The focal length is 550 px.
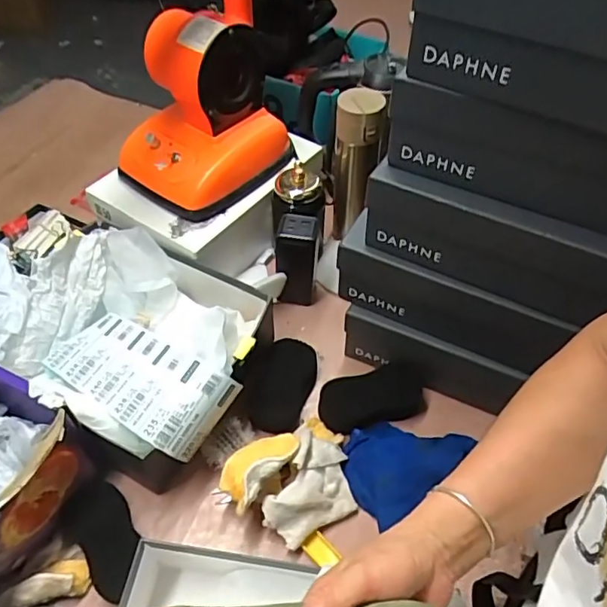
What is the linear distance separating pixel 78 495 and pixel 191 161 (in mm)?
437

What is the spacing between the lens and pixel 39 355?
0.684m

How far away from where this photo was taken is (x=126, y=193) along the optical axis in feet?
2.566

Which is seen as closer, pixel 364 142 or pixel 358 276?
pixel 358 276

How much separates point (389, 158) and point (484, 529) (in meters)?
0.348

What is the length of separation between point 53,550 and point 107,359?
0.209 m

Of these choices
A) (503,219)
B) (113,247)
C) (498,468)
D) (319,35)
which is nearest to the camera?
(498,468)

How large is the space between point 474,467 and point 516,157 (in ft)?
0.881

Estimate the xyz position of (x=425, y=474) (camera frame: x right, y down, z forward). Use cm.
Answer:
(13.5, 18.8, 60.9)

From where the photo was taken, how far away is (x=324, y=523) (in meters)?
0.600

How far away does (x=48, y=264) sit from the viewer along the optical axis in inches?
27.14

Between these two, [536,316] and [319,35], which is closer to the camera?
[536,316]

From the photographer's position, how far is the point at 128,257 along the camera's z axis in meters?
0.728

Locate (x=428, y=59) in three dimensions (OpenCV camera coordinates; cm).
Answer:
(10.5, -20.5, 46.8)

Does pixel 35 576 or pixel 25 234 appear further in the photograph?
pixel 25 234

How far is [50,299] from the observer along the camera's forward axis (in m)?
0.695

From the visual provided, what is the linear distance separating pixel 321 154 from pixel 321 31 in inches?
11.48

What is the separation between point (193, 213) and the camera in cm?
74.4

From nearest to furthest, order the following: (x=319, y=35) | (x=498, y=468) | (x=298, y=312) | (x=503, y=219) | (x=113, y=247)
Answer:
1. (x=498, y=468)
2. (x=503, y=219)
3. (x=113, y=247)
4. (x=298, y=312)
5. (x=319, y=35)

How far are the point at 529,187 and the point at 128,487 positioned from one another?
52.6cm

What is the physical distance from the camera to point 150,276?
28.13 inches

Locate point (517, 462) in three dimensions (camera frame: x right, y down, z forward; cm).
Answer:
(15.0, 11.2, 39.0)

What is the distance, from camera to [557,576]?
325 millimetres
